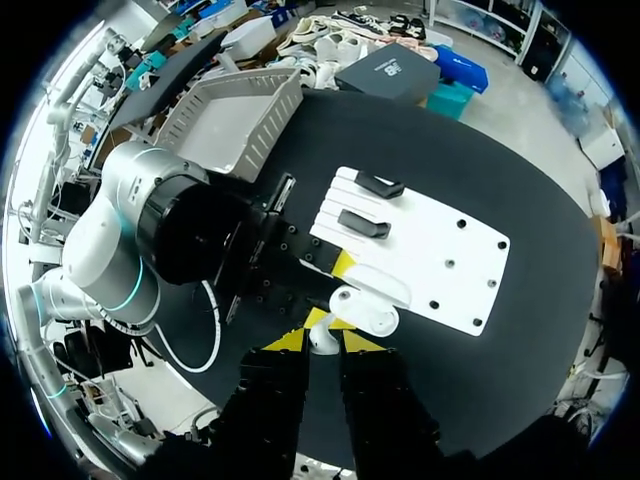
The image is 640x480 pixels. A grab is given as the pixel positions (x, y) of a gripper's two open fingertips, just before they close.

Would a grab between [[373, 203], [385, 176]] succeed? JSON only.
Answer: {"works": true}

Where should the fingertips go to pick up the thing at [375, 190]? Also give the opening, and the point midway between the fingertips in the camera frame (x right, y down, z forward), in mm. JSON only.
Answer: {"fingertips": [[373, 202], [384, 177]], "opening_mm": 42, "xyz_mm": [76, -87, 281]}

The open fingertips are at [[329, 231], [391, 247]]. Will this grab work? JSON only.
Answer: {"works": false, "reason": "slips"}

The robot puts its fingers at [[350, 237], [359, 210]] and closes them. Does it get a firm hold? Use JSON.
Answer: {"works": true}

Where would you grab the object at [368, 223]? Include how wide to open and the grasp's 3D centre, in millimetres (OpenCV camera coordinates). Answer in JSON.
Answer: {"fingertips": [[337, 213], [391, 241]], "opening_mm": 83, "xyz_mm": [54, -32, 280]}

